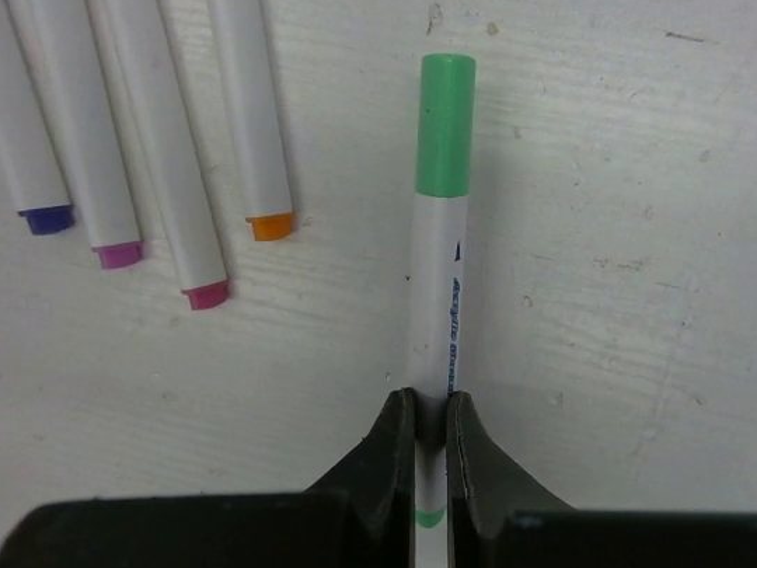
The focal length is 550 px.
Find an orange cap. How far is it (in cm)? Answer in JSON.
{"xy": [271, 227], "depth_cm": 14.9}
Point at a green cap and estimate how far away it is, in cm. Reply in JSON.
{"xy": [447, 73], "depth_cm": 11.5}
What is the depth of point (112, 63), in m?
0.146
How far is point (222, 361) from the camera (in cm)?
16.8
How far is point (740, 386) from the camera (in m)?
0.160
